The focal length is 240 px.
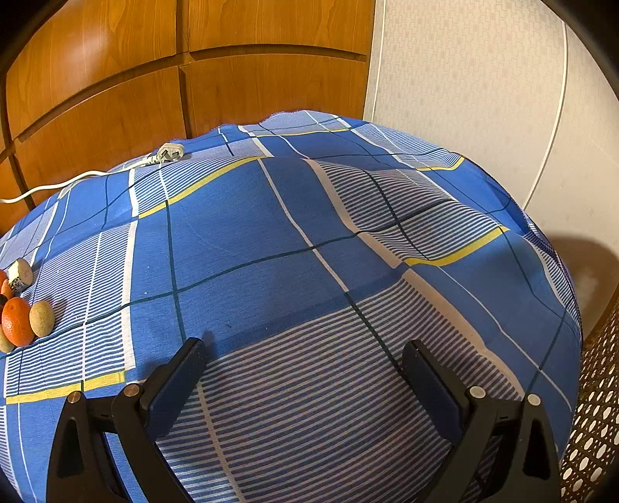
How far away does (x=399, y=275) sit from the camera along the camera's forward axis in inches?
5.65

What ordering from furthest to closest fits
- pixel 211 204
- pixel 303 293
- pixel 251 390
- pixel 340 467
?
pixel 211 204, pixel 303 293, pixel 251 390, pixel 340 467

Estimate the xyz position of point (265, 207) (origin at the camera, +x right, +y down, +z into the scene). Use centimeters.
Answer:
(-3.2, -5.1, 18.7)

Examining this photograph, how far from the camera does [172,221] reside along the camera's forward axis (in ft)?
0.584

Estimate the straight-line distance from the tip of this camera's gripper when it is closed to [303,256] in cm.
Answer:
5.4

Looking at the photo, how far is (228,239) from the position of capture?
164mm

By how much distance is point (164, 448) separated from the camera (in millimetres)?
71

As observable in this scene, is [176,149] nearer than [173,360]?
No

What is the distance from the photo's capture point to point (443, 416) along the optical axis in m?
0.062

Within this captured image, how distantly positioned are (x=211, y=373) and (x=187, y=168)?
193mm

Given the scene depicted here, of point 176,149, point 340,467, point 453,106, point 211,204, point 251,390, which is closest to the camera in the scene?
point 340,467

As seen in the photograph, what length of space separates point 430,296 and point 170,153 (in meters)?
0.323

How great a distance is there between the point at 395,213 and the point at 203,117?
375 mm

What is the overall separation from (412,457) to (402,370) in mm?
46

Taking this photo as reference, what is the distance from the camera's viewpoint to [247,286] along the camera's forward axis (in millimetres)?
139

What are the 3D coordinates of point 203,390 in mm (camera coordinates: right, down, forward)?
(-48, 56, 95)

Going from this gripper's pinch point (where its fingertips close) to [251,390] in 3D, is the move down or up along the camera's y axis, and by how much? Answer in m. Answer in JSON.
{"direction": "down", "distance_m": 0.018}

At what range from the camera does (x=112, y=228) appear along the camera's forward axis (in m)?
0.173

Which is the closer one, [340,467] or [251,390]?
[340,467]

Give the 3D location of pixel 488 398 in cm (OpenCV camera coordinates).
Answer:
(6.2, 4.3, 5.3)

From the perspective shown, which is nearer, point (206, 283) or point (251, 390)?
point (251, 390)

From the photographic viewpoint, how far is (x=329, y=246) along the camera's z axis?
165 mm

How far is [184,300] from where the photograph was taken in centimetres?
12.9

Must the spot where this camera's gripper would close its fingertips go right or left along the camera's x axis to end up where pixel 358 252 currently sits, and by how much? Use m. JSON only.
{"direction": "right", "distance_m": 0.035}

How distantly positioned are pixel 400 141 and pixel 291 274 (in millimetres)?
341

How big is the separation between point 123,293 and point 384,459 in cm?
18.0

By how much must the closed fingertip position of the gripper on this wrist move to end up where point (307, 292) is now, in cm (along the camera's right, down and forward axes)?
(0.0, -2.4, 0.9)
